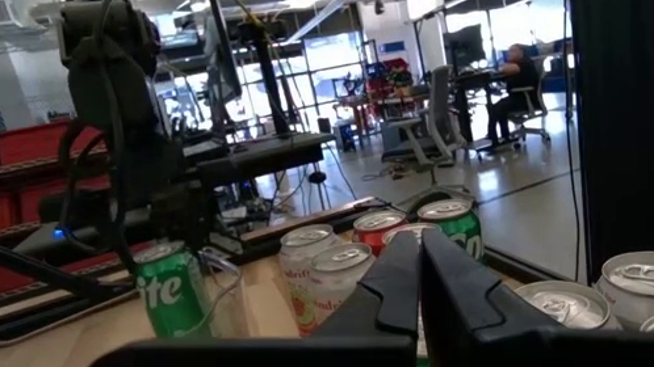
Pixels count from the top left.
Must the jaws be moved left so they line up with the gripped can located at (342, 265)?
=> Yes.
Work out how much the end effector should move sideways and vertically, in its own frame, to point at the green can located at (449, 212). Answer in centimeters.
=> Right: 7.1 centimeters, down: 12.9 centimeters.
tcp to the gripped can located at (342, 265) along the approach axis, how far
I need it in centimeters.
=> 20.8 centimeters.
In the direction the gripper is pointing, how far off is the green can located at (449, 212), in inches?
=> 11.4 inches.
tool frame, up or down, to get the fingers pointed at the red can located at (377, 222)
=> Down.
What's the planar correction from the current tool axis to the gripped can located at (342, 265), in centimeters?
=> Left: 3.1 centimeters, down: 13.8 centimeters.
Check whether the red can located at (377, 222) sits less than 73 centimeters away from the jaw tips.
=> Yes.
